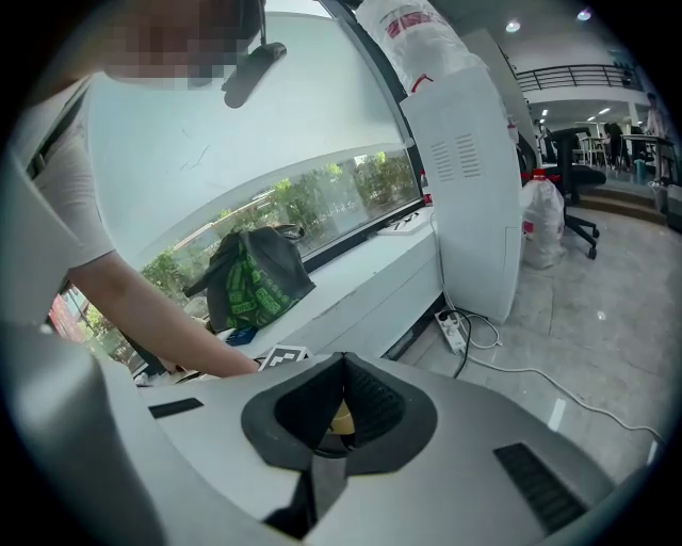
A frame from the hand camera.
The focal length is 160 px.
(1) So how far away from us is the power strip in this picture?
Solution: 55.7 centimetres
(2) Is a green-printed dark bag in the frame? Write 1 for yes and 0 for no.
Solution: 1
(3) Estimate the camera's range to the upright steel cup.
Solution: I don't see the upright steel cup anywhere in the frame.
